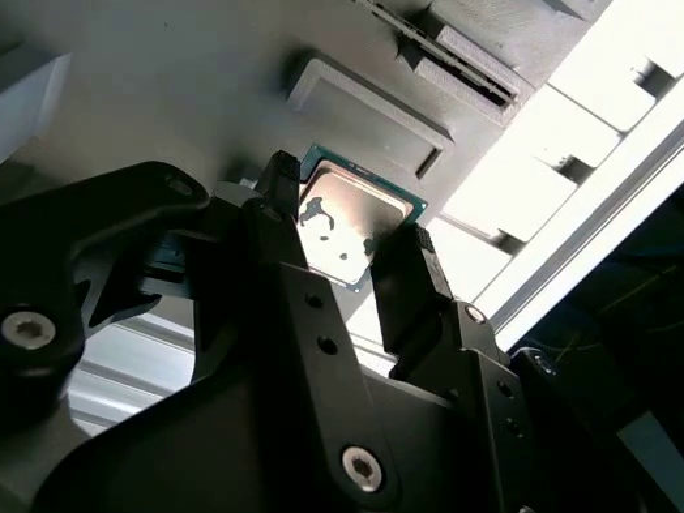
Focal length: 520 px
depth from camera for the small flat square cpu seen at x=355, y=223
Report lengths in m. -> 0.150 metres
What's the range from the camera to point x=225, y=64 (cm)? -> 16.9 centimetres
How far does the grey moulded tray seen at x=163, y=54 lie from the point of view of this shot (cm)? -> 16.6 centimetres
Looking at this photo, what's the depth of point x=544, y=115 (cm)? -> 19.6 centimetres
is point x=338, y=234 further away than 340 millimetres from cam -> no
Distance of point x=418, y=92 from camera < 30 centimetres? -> yes
